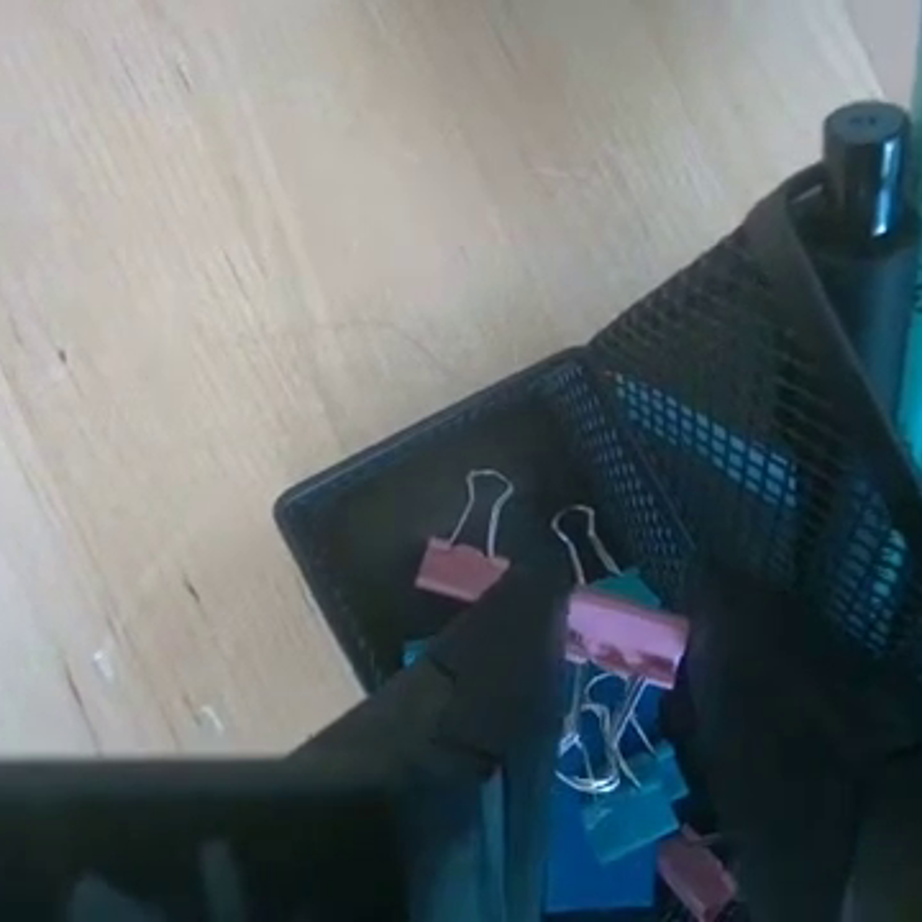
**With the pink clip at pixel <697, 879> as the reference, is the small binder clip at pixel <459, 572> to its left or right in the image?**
left

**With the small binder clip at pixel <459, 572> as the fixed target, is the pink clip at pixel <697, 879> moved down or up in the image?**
up

